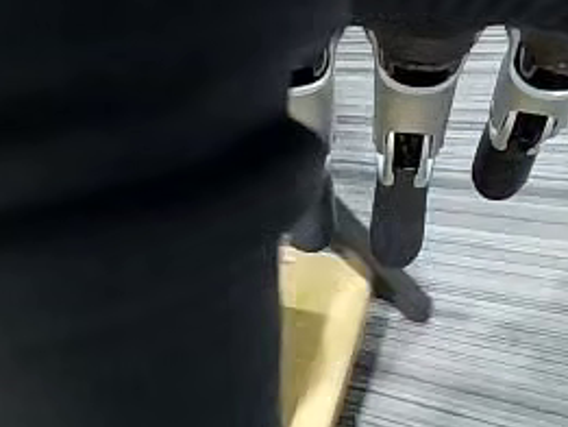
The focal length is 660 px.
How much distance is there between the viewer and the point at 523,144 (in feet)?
0.49

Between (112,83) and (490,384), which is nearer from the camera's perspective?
(112,83)

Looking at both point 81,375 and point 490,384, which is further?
point 490,384

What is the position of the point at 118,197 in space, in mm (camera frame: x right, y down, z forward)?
(-11, -1, 47)

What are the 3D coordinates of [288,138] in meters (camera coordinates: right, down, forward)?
(0.000, -0.006, 0.054)

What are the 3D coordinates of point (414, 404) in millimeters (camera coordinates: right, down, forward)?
(121, 176, 584)

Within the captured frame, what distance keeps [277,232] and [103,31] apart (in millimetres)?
21

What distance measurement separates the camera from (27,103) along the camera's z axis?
4.2 centimetres

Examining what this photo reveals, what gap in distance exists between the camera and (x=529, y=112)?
0.439 ft

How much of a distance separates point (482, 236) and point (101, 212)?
0.60 meters

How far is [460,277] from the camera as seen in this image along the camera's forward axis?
60.9 centimetres

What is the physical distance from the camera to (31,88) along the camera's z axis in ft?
0.14

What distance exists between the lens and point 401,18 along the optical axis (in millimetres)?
79

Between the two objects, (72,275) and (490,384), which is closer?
(72,275)

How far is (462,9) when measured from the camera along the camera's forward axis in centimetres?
7.5

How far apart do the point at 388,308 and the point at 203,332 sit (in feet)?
1.96

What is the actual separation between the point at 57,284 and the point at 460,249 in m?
0.60

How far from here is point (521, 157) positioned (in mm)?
160

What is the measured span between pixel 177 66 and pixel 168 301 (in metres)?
0.02

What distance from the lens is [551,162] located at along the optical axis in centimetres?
61.0
